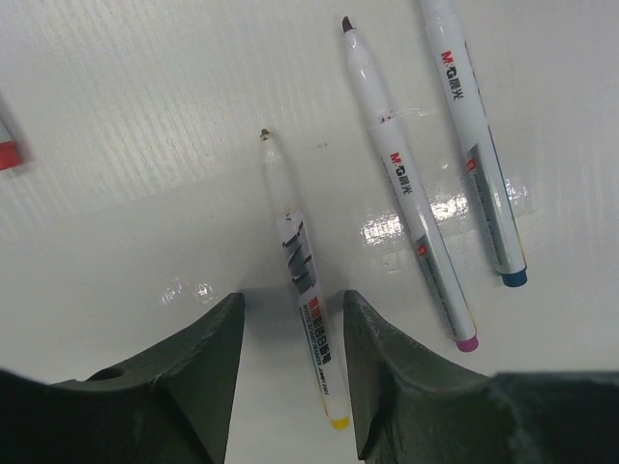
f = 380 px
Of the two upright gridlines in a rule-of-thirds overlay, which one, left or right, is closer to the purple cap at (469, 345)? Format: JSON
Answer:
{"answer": "right"}
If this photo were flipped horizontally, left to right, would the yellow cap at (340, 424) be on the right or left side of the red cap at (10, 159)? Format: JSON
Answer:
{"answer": "left"}
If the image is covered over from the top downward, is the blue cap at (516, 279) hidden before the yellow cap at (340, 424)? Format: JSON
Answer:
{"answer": "yes"}
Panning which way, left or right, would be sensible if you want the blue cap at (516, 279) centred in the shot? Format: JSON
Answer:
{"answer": "right"}
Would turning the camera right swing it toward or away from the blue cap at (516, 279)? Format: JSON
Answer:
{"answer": "toward"}
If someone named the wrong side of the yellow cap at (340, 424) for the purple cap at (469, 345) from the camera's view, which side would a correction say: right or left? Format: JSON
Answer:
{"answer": "right"}
